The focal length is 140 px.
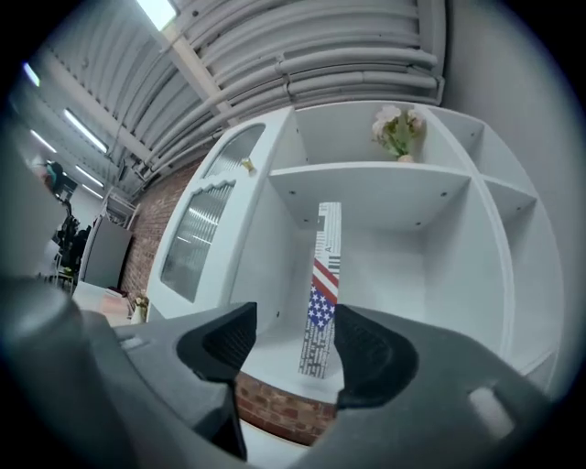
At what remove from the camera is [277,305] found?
316 mm

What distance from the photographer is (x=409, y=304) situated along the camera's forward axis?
0.288 m

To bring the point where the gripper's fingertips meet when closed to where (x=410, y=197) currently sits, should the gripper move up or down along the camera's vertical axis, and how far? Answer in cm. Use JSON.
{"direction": "up", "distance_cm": 13.2}

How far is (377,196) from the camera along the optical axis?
0.898ft

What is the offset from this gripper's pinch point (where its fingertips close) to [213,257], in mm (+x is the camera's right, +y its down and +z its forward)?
(-125, -11, 103)

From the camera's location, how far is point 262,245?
0.259 meters

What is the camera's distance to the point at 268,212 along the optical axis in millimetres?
279

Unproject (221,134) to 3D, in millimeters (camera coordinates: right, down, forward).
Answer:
(-746, -1021, 1155)

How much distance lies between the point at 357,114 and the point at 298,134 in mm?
222

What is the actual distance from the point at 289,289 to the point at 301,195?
258 millimetres

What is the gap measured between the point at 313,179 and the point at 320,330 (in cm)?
26.0

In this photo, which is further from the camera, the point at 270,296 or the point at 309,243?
the point at 309,243

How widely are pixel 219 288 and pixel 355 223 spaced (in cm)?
38.2

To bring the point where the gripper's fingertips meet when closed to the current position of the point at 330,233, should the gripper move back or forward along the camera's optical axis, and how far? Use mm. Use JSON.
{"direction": "forward", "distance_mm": 100}

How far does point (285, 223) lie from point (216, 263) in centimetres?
19.3

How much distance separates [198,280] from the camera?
0.217 meters

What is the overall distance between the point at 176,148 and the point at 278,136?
198.2 cm

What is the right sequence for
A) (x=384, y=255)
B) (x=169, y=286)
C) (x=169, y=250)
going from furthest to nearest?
(x=384, y=255), (x=169, y=250), (x=169, y=286)

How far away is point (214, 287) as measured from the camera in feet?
0.609

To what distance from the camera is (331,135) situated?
45.7 cm

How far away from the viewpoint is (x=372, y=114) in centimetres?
34.6

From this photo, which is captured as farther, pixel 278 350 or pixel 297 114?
pixel 297 114

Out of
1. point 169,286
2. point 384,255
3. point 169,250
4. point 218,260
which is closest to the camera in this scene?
point 218,260

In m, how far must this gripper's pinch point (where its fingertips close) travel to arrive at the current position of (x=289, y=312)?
0.301

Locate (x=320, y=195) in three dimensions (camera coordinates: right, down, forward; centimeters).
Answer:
(6.2, -8.6, 30.9)

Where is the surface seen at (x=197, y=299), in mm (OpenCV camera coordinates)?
(-157, 110, 186)

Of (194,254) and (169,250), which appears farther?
(169,250)
